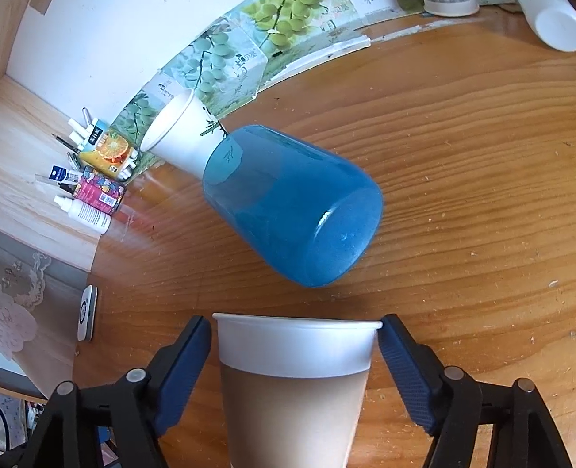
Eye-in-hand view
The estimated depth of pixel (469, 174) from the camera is 5.1 in.
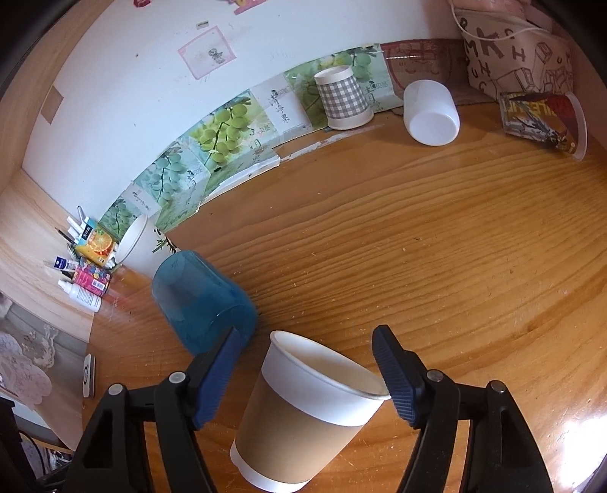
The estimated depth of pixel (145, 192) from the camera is 15.7 in.
